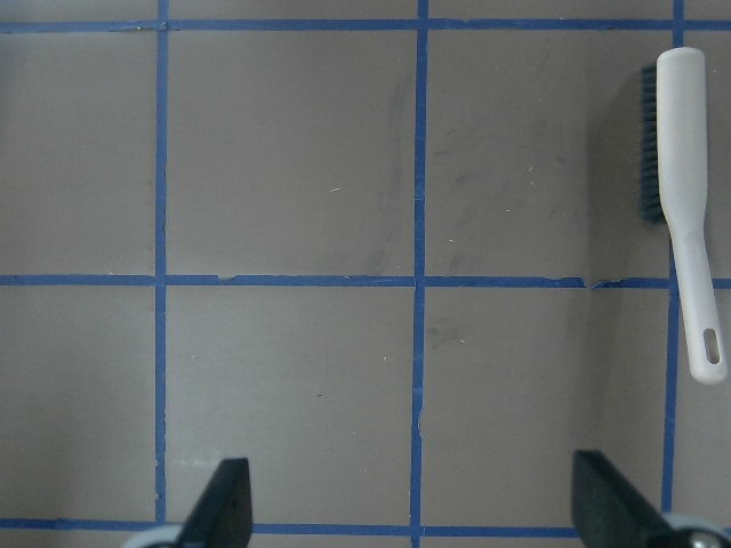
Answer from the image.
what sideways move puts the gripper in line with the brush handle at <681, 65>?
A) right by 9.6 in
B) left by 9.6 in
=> A
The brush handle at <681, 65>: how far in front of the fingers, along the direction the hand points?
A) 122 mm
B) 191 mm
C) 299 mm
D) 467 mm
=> C
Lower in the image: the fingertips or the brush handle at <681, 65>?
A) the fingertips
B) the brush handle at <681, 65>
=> A
